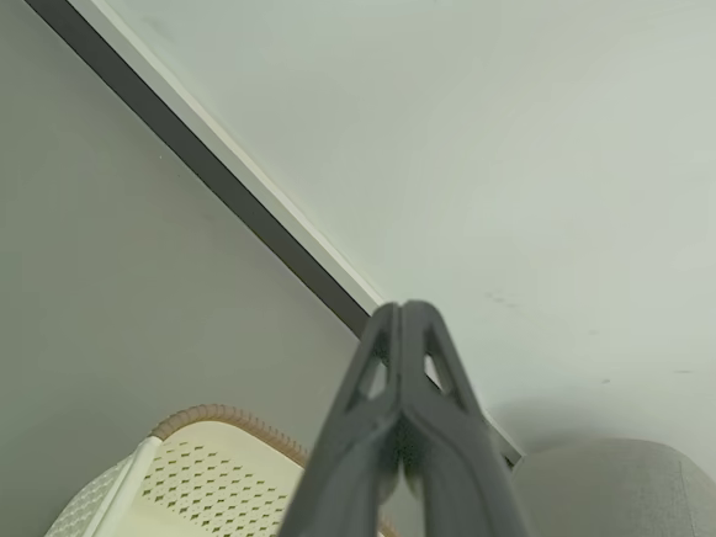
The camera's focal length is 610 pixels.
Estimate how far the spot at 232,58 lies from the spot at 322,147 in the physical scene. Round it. From the spot at 322,147 to the spot at 232,58 it is 12 centimetres.
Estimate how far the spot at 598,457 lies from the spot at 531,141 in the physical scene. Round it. From the spot at 531,141 to the spot at 598,457 it is 38 centimetres.
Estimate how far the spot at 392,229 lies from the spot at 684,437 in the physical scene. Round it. From the spot at 684,437 to the spot at 392,229 it is 51 centimetres.
